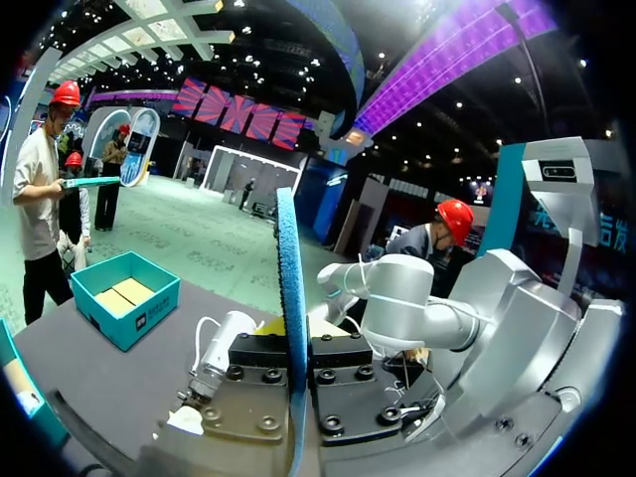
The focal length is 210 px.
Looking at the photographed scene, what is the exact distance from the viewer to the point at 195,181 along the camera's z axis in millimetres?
6894

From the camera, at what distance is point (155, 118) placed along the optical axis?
4016 mm

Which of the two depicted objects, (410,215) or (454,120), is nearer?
(454,120)

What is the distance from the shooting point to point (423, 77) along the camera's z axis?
117.74 inches

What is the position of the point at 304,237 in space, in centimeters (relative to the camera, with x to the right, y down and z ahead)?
(-16.7, -2.7, 675.0)

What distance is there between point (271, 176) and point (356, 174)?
2.87 metres

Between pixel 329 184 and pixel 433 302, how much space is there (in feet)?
21.67

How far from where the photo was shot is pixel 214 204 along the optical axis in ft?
21.43

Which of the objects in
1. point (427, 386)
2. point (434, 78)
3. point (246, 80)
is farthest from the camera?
point (246, 80)

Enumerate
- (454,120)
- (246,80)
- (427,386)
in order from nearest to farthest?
(427,386) < (454,120) < (246,80)

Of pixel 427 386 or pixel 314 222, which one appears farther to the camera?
pixel 314 222

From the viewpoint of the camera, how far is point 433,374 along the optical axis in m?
0.42

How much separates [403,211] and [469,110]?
3.79 metres

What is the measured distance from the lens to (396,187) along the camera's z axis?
631.2cm

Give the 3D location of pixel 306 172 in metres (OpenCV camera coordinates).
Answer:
(-0.109, -2.209, 6.885)

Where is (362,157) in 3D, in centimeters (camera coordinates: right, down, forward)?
(175.3, -268.7, 653.8)

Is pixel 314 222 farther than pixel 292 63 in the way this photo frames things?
Yes

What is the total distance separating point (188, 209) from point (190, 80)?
4923 millimetres

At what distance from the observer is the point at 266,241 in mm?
5195

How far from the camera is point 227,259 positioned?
3328 millimetres

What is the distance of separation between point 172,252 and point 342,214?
200.54 inches

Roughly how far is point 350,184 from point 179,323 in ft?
21.52

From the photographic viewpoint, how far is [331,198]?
670.9 centimetres
